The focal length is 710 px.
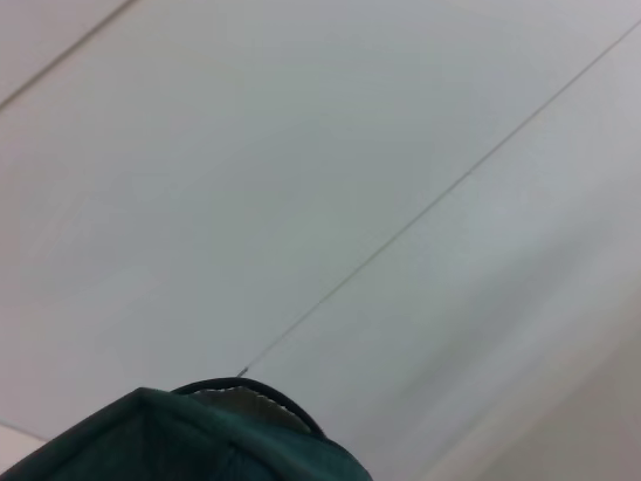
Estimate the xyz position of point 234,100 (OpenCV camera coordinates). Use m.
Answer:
(-0.054, -0.089, 0.452)

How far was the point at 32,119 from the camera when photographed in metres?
0.377

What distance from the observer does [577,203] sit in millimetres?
901

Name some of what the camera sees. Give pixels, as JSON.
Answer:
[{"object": "bag", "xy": [180, 462]}]

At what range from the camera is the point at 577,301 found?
1.165 metres

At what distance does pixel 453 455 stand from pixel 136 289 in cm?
93.3

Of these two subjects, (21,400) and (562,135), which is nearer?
(21,400)

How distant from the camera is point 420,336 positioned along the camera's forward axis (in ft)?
2.828

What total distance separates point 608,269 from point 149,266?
0.888 meters

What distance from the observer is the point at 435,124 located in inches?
23.75

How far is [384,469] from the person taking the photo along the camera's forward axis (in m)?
1.090

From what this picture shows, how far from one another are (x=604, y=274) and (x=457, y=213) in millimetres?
550

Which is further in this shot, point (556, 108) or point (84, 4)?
point (556, 108)

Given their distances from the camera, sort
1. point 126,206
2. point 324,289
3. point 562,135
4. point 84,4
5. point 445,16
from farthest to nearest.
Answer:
point 562,135 → point 324,289 → point 445,16 → point 126,206 → point 84,4

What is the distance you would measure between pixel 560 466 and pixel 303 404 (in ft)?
3.245

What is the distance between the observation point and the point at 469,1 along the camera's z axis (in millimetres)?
534

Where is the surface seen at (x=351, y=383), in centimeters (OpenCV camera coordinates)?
(3.6, 16.5, 82.0)

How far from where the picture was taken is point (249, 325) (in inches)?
24.35
